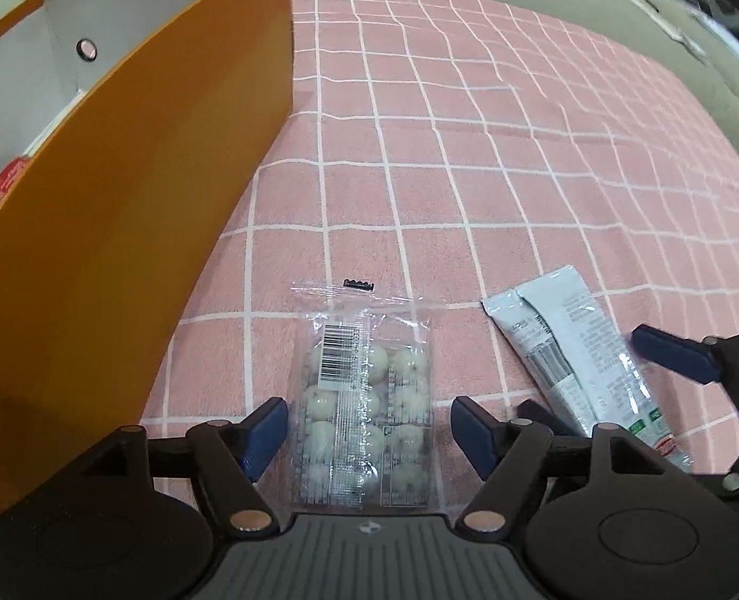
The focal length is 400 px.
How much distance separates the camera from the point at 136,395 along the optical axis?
5.66 inches

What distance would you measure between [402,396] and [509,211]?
133mm

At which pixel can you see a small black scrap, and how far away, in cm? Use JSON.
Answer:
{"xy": [359, 285], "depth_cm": 18.7}

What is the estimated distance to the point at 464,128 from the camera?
0.820ft

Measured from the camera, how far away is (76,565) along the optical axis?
0.038 meters

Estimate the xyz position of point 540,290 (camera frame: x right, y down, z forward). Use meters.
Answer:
(0.088, -0.005, 0.192)

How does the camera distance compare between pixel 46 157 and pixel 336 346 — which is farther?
pixel 336 346

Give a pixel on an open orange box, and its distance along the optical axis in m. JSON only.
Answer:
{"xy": [126, 220], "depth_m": 0.112}

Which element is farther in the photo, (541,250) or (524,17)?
(524,17)

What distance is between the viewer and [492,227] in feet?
0.698

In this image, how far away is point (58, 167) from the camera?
0.075m

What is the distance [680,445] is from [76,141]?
298mm

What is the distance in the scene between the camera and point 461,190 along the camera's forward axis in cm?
22.3

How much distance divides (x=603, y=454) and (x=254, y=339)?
0.468 feet

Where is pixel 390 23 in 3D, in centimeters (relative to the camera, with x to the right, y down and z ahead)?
(2.0, -26.4, 31.4)

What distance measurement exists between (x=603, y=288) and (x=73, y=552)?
24.9 centimetres

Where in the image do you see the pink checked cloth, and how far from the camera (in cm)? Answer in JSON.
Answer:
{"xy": [473, 166], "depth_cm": 23.3}

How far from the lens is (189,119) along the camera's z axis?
0.130 metres

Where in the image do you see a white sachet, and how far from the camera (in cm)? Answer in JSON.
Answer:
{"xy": [564, 338], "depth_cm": 17.5}

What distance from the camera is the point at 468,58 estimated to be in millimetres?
297

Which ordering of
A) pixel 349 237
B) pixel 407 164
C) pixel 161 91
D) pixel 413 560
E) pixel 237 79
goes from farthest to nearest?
pixel 407 164 → pixel 349 237 → pixel 237 79 → pixel 161 91 → pixel 413 560
